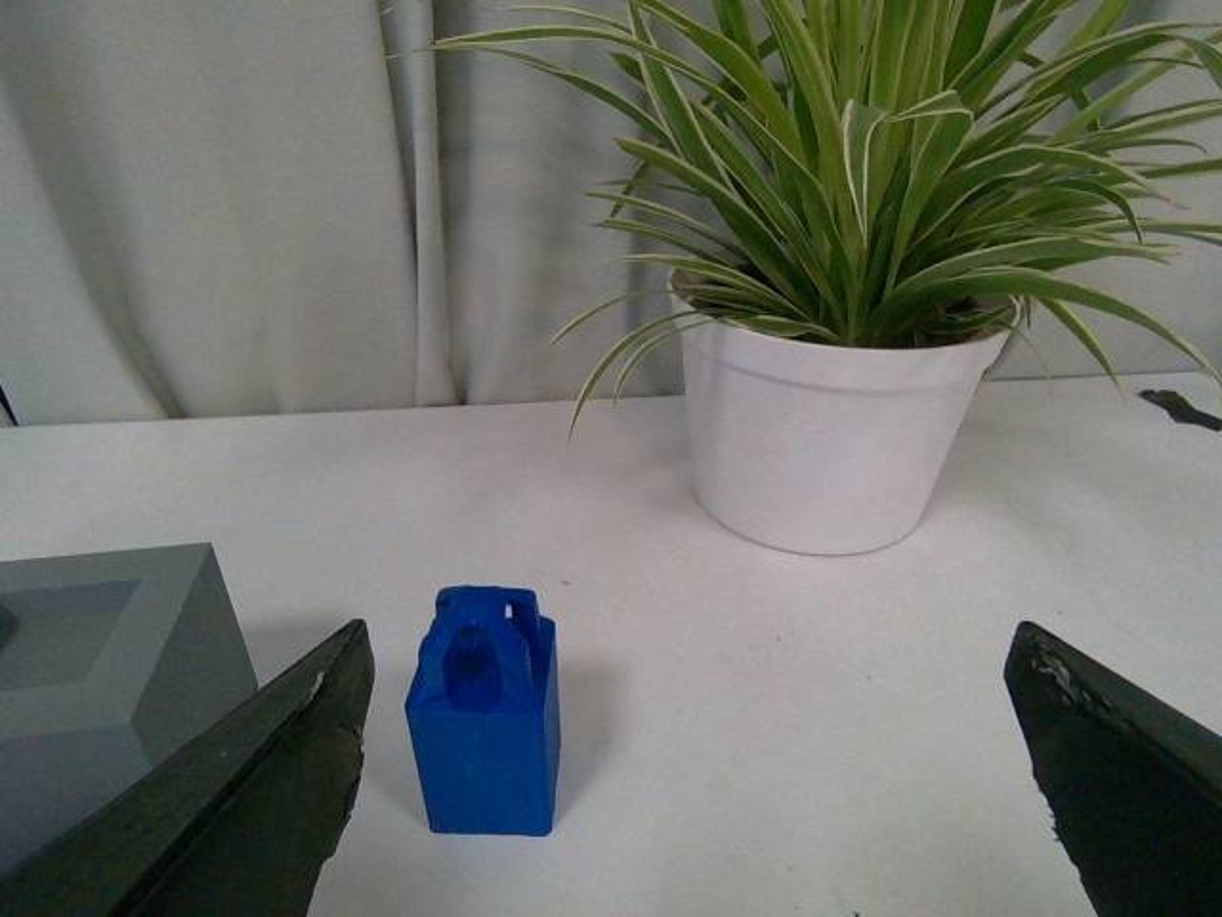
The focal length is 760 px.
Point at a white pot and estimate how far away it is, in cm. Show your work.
Position in the image: (831, 440)
Edges: (687, 433), (951, 445)
Size in the image = sqrt((951 - 687)^2 + (445 - 433)^2) = 264 px
Real size ≈ 14.3 cm
Depth = focal length * real size / size in the image = 760 * 14.3 / 264 = 41.2 cm
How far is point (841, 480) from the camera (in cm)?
39.2
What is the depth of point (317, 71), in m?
0.444
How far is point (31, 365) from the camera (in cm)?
53.5
